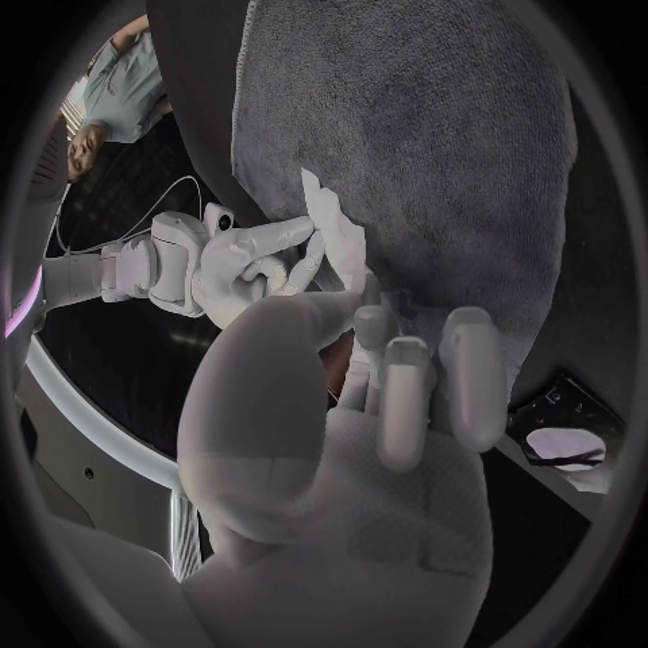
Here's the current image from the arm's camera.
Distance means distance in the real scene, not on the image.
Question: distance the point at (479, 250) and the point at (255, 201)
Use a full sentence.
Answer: The point at (255, 201) lies at a distance from the point at (479, 250) of about 280 mm.

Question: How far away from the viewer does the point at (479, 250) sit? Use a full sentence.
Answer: The estimated depth of the point at (479, 250) from the camera is 65 mm.

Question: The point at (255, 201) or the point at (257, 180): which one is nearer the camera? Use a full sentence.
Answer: Looking at the point at (255, 201) and the point at (257, 180), the camera sits closer to the point at (257, 180).

